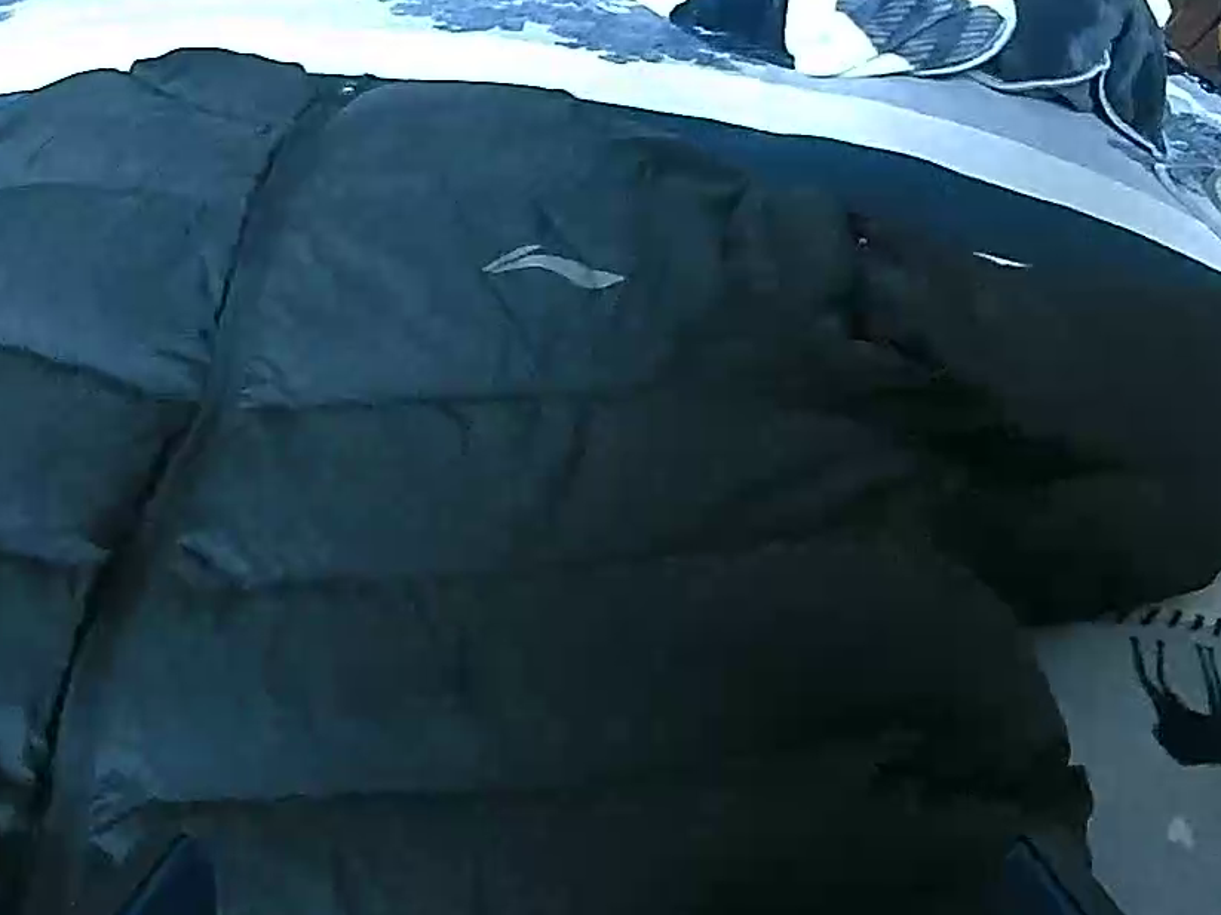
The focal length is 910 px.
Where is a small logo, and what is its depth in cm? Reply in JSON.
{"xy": [522, 255], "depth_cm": 30.2}
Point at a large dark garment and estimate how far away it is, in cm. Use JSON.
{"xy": [490, 510], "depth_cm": 24.1}
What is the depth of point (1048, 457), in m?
0.295
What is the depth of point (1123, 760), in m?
0.263
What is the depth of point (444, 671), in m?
0.212
